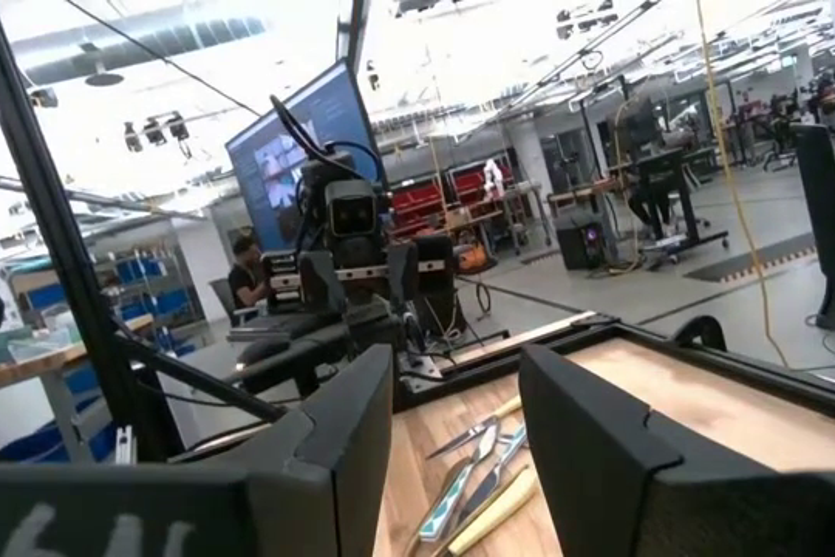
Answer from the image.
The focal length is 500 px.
The blue-patterned handle seen at (432, 526) is at a depth of 44.3 centimeters.
Seen from the hand camera, aiming at the blue-patterned handle seen at (432, 526) calls for a shift down.
